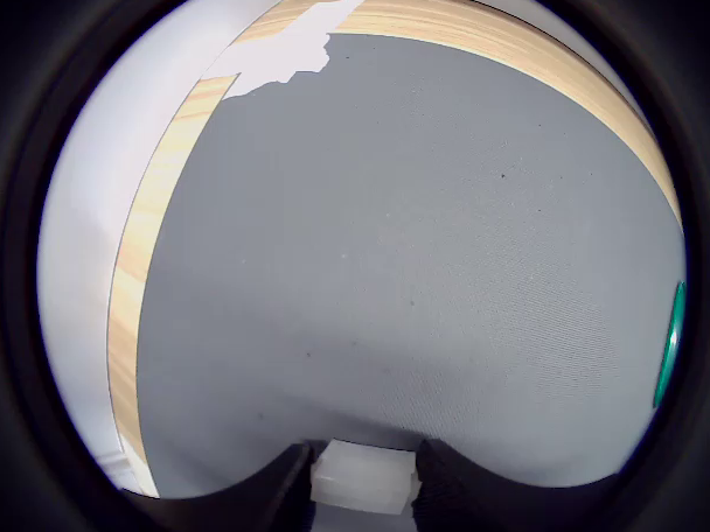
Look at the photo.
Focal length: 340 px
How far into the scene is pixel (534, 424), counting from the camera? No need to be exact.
Pixel (534, 424) sits about 74mm away.
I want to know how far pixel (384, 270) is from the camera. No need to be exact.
That's 89mm.
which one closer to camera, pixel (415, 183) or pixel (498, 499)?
Pixel (498, 499) sits closer.
